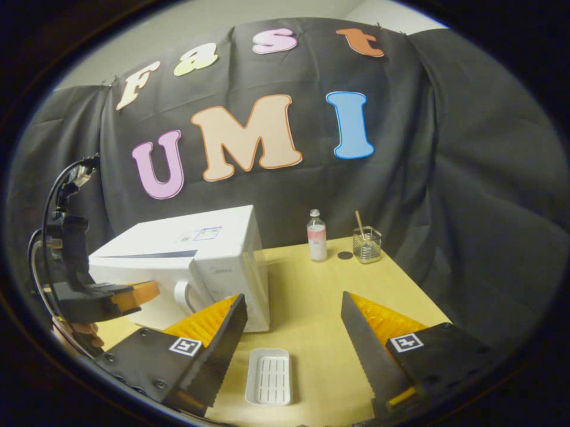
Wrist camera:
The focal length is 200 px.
[request] Which one is more distant from the lens: the dark disc seen at x=344, y=255 or the microwave seen at x=220, y=255?
[reply] dark disc
[request] Which is the far one, point x=262, y=298 or point x=389, y=102?
[reply] point x=389, y=102
[request] Using depth, how far is the microwave seen at x=220, y=255 from the dark disc seen at x=344, y=255 in millimetres? Digits only.
[reply] 479
[request] Given 600 millimetres, is point x=222, y=261 nearer the camera than that? (Y/N)
[reply] Y
[request] How far is point x=222, y=261 from point x=423, y=162 in millimetres? Digits only.
[reply] 831
[request] Let me check the distance from point x=276, y=256 to point x=262, y=298. Report lengths in millimetres. Digits only.
[reply] 324
[request] Please tell me the depth of point x=423, y=162 as seen from the camera. Report lengths in millimetres. Digits only.
[reply] 619
[request] Measure point x=326, y=149 to point x=298, y=245, straight line. Report lengths in millimetres. Digits only.
[reply] 428
